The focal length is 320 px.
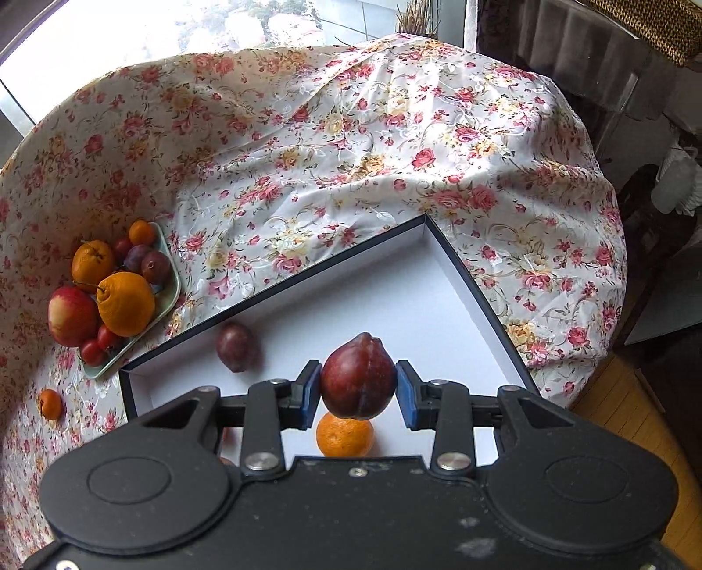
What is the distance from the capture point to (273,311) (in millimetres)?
281

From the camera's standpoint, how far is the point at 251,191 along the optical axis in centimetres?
35.8

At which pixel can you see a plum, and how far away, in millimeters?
(356, 377), 113 millimeters

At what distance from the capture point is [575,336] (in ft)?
0.819

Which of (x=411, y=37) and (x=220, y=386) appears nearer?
(x=220, y=386)

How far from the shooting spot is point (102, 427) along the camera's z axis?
0.267m

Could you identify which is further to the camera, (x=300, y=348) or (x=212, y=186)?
(x=212, y=186)

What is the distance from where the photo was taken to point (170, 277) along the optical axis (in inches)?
12.72

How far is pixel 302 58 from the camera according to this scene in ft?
1.338

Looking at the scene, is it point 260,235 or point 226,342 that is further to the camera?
point 260,235

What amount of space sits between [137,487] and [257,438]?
1.14 inches

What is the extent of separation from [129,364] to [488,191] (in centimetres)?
36.4

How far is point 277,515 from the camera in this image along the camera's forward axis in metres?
0.042

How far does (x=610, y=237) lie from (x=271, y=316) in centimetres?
36.8

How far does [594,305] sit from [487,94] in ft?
0.848

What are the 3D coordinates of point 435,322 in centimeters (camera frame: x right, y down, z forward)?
(6.3, 3.0, 26.9)

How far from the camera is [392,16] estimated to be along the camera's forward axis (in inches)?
81.27

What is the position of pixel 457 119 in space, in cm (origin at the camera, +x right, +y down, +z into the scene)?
(10.0, -17.4, 29.7)
